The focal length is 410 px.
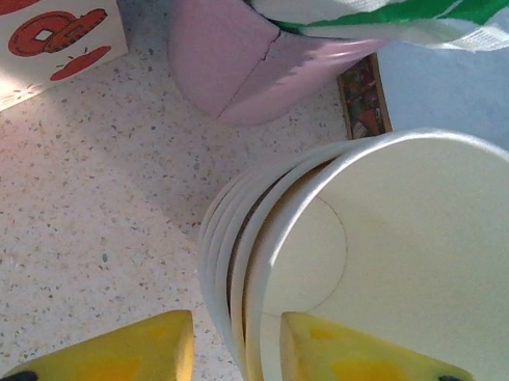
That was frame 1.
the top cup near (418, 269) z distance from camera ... 15.6 centimetres
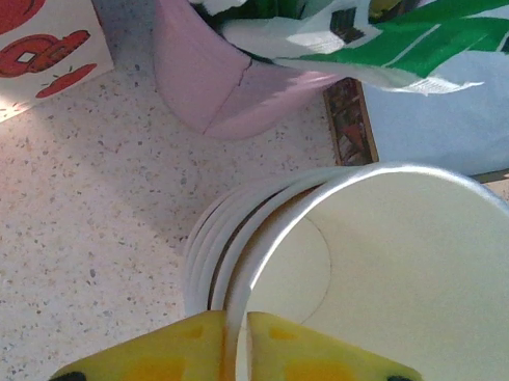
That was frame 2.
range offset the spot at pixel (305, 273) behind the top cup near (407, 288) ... 3.7 centimetres
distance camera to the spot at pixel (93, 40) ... 21.5 centimetres
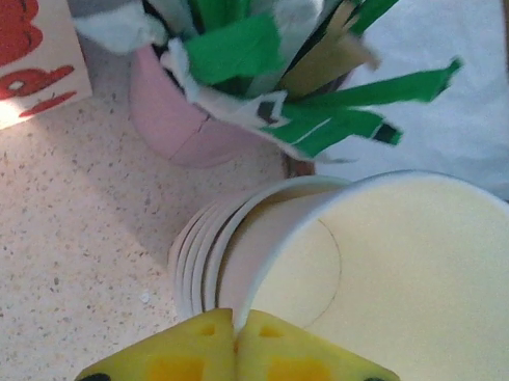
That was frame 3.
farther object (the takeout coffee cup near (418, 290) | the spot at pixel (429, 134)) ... the spot at pixel (429, 134)
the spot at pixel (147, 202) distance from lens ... 30.3 centimetres
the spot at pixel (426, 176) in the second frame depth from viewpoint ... 10.4 centimetres
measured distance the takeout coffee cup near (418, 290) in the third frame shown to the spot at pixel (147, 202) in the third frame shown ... 21.5 centimetres
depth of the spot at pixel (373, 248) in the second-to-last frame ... 15.9 centimetres
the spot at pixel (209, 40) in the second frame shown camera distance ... 13.0 centimetres
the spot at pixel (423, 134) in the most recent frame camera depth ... 34.7 centimetres
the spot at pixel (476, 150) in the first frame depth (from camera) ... 10.2 centimetres
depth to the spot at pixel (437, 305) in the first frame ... 14.5 centimetres
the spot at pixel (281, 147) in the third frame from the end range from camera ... 28.9 centimetres
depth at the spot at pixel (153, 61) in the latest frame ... 15.8 centimetres
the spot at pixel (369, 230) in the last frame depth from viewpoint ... 15.0 centimetres
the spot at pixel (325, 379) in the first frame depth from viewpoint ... 6.4 centimetres
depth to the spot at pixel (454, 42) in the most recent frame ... 35.7 centimetres
